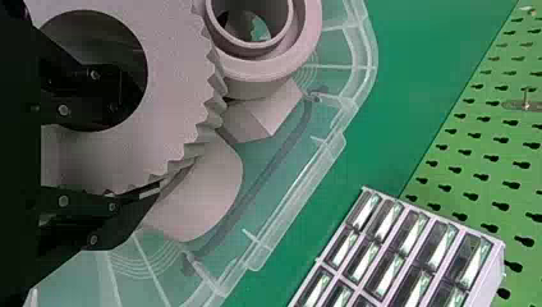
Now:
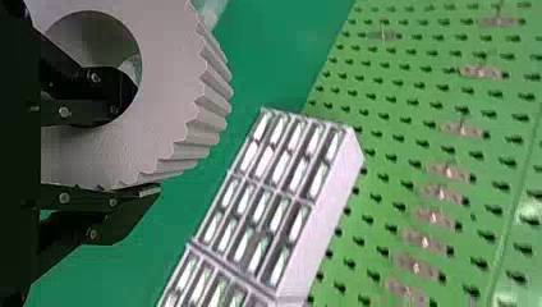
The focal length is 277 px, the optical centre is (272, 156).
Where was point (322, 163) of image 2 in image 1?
[455, 287]
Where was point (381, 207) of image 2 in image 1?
out of view
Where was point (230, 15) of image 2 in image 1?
hidden
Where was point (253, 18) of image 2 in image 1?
hidden
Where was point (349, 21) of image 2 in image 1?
[473, 86]
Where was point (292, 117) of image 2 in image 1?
[406, 207]
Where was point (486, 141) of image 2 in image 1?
out of view
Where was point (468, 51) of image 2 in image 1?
out of view
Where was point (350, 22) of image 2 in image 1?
[475, 87]
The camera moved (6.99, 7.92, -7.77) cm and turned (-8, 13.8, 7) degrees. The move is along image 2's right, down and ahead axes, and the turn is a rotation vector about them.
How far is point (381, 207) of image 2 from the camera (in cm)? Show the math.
In image 1: out of view, so can't triangulate
Depth ≈ 58.0 cm
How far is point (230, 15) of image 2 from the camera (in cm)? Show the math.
In image 1: hidden, so can't triangulate
Depth ≈ 50.1 cm
